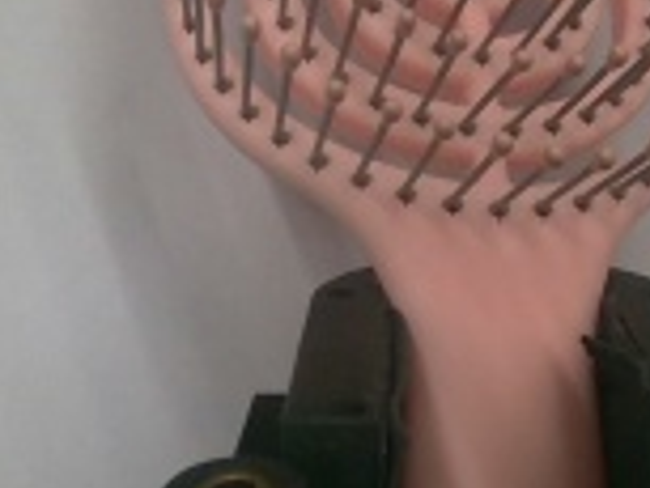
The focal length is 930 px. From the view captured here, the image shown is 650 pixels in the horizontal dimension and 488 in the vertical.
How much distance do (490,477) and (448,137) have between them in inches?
1.34

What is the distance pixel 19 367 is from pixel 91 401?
1.0 centimetres

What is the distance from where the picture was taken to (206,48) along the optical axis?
96 millimetres

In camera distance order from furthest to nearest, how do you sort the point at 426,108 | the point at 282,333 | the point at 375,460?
the point at 282,333 → the point at 426,108 → the point at 375,460

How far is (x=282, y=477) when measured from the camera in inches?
2.80

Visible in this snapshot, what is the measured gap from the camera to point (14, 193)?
133mm

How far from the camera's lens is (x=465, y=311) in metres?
0.091

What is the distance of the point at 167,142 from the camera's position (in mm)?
137

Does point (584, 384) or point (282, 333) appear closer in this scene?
point (584, 384)

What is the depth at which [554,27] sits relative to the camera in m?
0.098

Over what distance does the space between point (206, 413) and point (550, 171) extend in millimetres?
55

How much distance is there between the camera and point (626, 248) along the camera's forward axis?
0.135 m

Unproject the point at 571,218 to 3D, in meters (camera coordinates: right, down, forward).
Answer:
(0.026, -0.003, 0.095)

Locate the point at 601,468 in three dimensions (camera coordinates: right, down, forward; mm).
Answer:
(27, 22, 86)

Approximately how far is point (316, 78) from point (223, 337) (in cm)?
4.5

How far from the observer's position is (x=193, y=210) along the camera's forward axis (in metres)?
0.133

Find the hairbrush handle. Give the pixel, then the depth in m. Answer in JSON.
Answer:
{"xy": [503, 477], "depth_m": 0.085}

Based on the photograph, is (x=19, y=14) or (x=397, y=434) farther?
(x=19, y=14)
